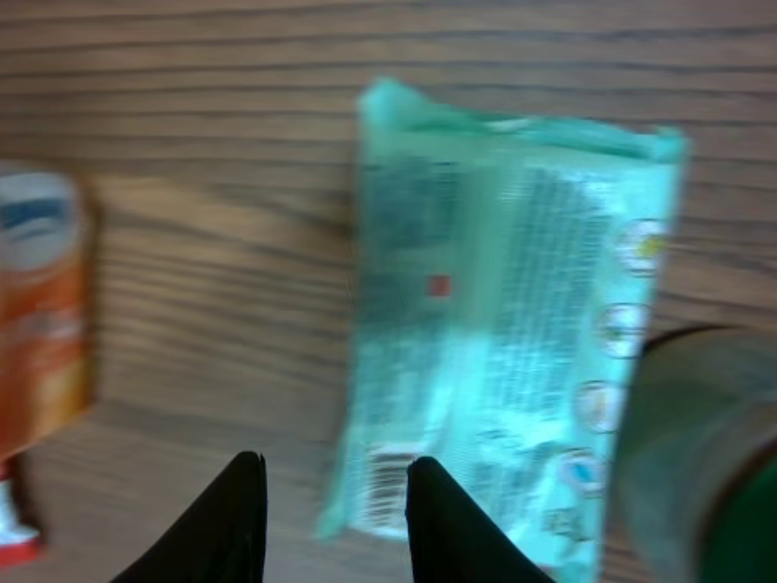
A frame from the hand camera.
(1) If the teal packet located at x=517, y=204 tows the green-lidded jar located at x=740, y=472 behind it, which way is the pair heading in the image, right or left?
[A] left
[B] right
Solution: [A] left
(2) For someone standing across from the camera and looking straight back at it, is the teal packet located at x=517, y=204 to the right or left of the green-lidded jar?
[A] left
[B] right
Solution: [B] right
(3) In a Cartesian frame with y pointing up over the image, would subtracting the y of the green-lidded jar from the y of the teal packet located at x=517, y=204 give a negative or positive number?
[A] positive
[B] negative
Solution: [A] positive
